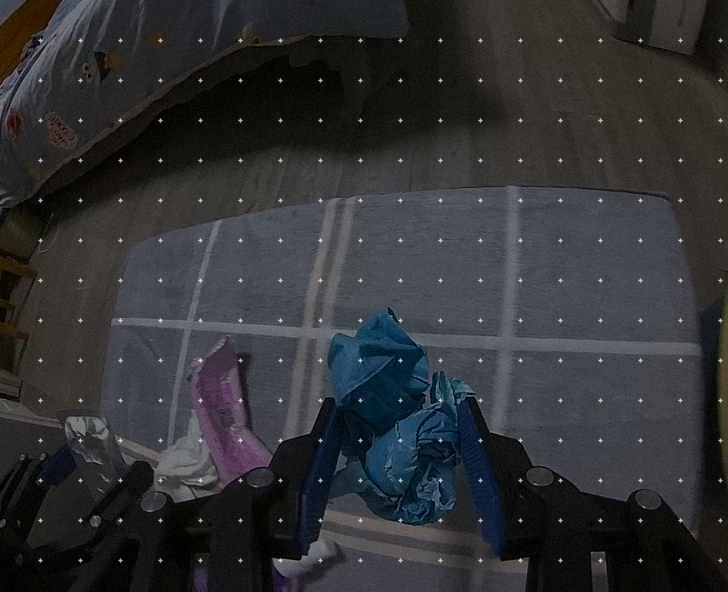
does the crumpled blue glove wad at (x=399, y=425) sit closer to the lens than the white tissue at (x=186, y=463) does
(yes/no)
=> Yes.
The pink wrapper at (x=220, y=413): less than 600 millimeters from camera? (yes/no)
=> Yes.
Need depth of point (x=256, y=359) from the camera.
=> 253 millimeters.
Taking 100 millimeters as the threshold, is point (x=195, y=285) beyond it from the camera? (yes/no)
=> Yes.
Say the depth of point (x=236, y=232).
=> 301 millimeters.
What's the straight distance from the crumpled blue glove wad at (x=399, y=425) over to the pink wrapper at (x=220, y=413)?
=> 168 millimeters.
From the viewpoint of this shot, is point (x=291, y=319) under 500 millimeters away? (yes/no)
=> Yes.
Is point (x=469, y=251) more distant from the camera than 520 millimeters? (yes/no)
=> No.
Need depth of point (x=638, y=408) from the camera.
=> 155 millimeters.
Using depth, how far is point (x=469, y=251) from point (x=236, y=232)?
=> 195 millimeters.
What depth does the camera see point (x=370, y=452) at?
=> 107 millimeters.
